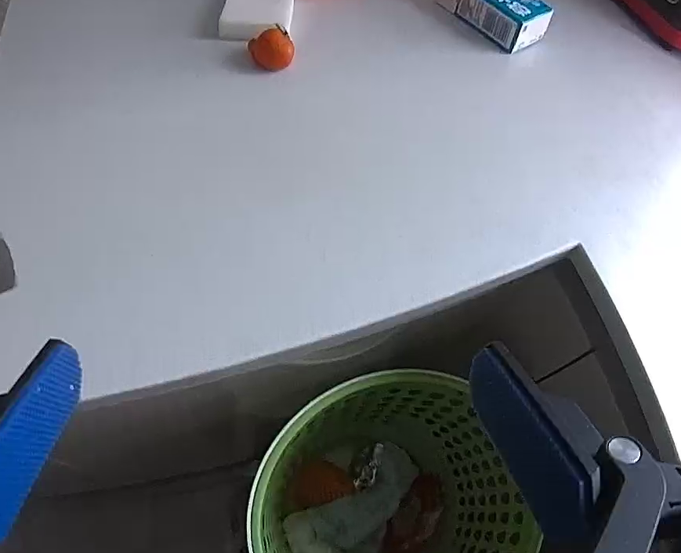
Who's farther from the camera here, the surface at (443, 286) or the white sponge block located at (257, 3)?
That's the white sponge block located at (257, 3).

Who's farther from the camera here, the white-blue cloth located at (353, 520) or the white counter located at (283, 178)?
That's the white-blue cloth.

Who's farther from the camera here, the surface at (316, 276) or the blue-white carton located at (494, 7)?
That's the blue-white carton located at (494, 7).

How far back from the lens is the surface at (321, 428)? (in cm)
It's 48.3 centimetres away.

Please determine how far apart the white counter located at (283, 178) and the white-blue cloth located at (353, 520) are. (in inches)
It comes to 17.4 inches.

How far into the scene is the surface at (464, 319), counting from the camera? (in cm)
Maybe 44.4 centimetres.

